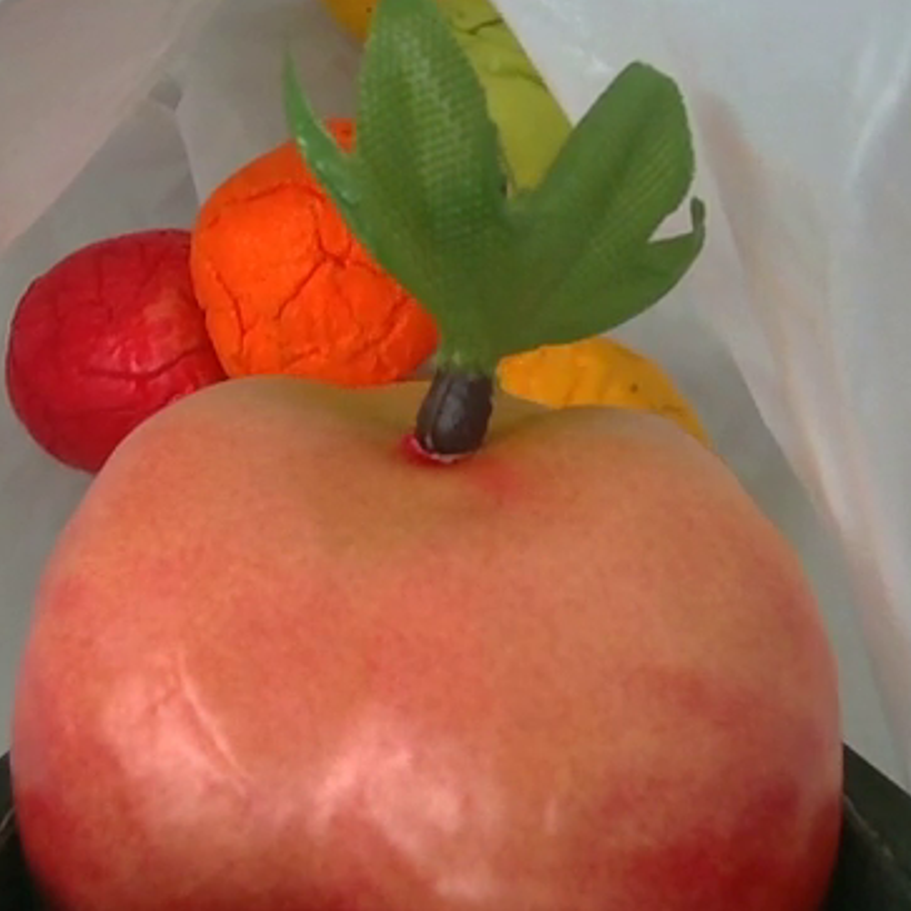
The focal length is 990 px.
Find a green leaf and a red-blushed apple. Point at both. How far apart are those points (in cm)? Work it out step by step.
Green leaf: pixel (498, 199), depth ≈ 7.0 cm
Red-blushed apple: pixel (422, 676), depth ≈ 5.8 cm
Gap in the image plane ≈ 3.1 cm
Depth gap = 7.0 − 5.8 = 1.2 cm
Distance = √(gap in the image plane² + depth gap²) = √(3.1² + 1.2²) = 3.3 cm
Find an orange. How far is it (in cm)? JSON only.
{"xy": [304, 287], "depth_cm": 19.9}
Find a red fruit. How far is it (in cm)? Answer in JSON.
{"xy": [109, 345], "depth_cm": 21.6}
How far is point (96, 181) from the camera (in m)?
0.322
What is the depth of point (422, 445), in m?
0.074
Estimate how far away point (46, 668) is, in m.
0.064
